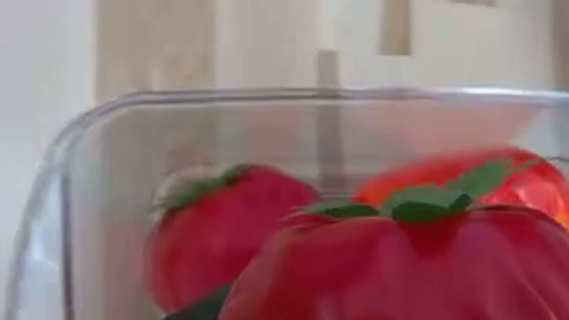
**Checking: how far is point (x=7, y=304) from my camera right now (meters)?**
0.222 meters.

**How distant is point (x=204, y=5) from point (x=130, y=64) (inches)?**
1.5 inches.

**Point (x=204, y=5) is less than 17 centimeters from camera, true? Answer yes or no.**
No.

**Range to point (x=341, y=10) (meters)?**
0.246 meters.

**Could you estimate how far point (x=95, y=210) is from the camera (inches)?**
9.0 inches.

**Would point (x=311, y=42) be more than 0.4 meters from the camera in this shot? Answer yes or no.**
No.

